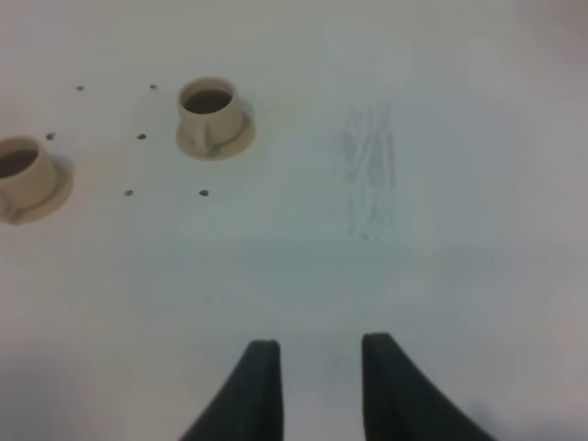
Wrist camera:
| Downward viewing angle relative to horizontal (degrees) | 51° |
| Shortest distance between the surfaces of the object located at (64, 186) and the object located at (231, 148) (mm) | 94 mm |
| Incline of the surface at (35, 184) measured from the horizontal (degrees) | 88° |
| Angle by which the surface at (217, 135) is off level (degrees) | 89° |
